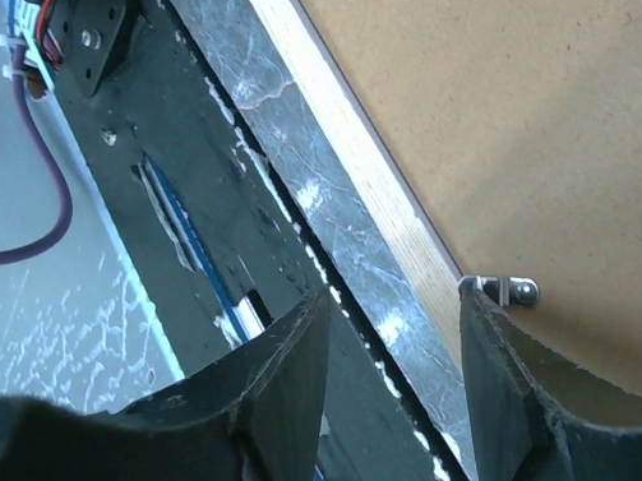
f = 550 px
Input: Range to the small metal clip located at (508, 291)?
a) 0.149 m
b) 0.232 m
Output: a)
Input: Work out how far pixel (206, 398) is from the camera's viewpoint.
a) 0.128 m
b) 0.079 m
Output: b)
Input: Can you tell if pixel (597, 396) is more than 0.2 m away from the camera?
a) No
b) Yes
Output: a)
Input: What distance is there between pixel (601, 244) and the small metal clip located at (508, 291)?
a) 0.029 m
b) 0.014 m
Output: a)
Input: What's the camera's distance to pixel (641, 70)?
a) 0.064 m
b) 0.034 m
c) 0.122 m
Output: c)
